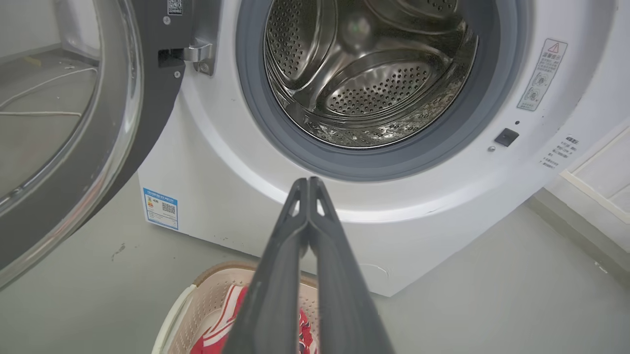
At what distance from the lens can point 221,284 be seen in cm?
41.8

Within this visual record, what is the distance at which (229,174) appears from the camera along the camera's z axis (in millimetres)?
402

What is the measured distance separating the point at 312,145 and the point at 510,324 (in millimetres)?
828

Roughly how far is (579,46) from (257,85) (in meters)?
0.376

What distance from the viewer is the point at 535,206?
1332mm

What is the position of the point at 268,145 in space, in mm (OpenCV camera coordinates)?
(-70, -40, 384)

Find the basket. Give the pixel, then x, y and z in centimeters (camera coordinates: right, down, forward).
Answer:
(206,295), at (-17.9, 21.0, 40.3)

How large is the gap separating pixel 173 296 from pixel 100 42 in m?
0.478

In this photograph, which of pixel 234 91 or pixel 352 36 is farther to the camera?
pixel 352 36

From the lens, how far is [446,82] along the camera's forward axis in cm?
62.5

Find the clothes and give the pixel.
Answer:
(221, 335)

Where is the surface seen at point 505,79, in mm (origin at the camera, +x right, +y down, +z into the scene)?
(227, -108, 279)

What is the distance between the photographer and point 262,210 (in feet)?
1.472

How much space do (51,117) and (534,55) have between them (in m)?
0.476

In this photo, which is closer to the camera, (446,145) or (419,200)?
(446,145)

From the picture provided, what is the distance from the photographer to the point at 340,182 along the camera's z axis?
1.347 feet

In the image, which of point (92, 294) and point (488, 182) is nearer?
point (488, 182)

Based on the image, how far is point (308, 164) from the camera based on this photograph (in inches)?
15.50

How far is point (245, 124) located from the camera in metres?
0.365
